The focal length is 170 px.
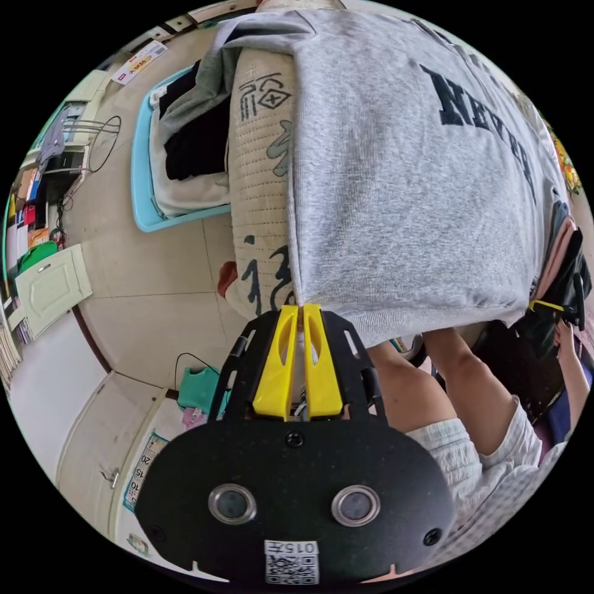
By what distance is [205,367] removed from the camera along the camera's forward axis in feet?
3.465

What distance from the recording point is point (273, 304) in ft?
0.684

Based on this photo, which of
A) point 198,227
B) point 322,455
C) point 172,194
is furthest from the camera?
point 198,227

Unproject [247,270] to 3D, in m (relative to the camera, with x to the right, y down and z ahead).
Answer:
(-0.064, -0.040, 0.210)

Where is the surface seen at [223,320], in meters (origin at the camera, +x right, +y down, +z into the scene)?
(-0.414, 0.099, 0.902)

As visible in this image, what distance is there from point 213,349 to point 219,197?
91.9 centimetres

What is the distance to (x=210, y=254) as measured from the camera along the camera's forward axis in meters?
0.737

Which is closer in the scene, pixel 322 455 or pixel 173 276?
pixel 322 455

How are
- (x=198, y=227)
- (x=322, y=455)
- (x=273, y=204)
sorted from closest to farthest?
(x=322, y=455)
(x=273, y=204)
(x=198, y=227)

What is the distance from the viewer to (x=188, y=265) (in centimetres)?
75.4

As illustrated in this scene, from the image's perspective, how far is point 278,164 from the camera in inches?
5.53

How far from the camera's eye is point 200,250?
724 millimetres

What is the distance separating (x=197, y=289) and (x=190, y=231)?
0.976 ft

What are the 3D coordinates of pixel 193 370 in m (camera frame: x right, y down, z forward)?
(-0.773, 0.497, 1.088)

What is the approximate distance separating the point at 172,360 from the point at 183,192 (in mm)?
1198

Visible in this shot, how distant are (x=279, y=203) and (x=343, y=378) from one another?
6.42 inches

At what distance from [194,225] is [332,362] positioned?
0.858 meters

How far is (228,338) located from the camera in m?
0.958

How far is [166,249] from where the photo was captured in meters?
0.705

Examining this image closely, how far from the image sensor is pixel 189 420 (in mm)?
803

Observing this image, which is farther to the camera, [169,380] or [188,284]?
[169,380]

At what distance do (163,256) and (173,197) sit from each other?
52.0cm

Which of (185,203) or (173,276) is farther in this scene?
(173,276)
